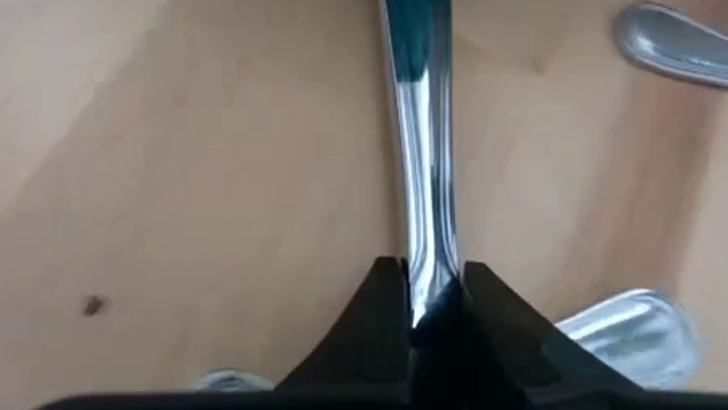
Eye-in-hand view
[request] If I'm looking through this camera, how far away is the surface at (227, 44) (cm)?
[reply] 11.7cm
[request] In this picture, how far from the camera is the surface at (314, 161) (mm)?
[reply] 112mm
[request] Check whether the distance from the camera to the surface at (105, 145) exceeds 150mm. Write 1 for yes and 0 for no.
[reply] 0
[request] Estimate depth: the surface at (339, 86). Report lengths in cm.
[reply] 11.7cm
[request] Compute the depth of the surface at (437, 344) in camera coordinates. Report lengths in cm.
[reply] 9.3cm
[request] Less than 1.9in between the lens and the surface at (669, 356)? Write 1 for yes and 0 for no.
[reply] 0
